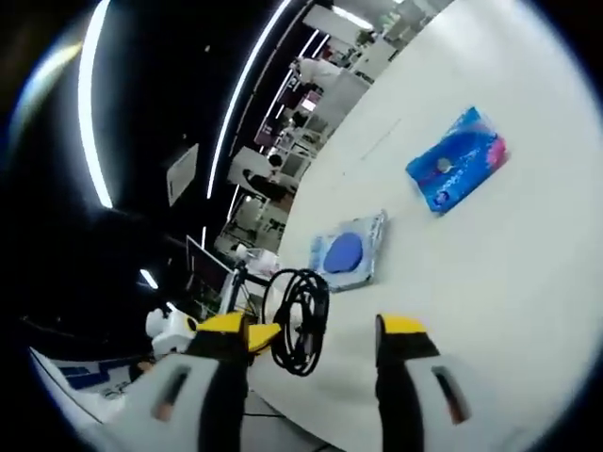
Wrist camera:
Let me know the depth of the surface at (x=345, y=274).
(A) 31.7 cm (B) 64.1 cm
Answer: (A) 31.7 cm
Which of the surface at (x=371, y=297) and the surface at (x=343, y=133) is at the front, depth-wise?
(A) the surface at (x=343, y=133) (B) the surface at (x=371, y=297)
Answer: (B) the surface at (x=371, y=297)
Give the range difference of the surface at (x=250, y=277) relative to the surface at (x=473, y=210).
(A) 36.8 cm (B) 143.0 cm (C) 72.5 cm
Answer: (C) 72.5 cm
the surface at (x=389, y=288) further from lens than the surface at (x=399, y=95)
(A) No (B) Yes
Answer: (A) No
